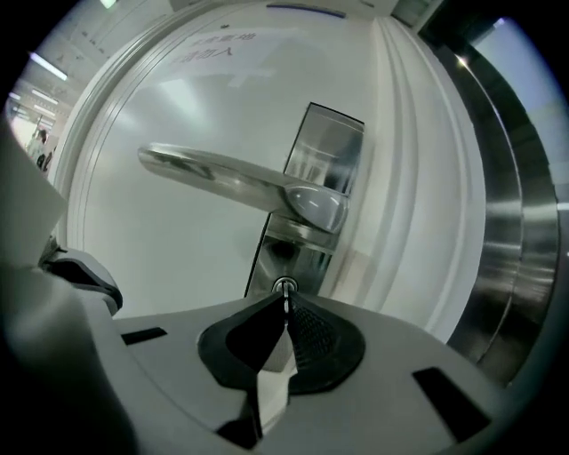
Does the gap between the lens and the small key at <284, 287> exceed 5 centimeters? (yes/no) yes
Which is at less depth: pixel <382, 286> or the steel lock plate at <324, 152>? Pixel <382, 286> is nearer.
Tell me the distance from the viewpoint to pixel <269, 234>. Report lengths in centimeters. That's 11.4 centimeters.
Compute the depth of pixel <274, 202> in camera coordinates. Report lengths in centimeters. Roughly 6.1 centimeters.
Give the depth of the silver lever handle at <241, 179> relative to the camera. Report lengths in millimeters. I'd estimate 58 millimeters.
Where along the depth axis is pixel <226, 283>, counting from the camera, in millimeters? Roughly 128 millimeters.
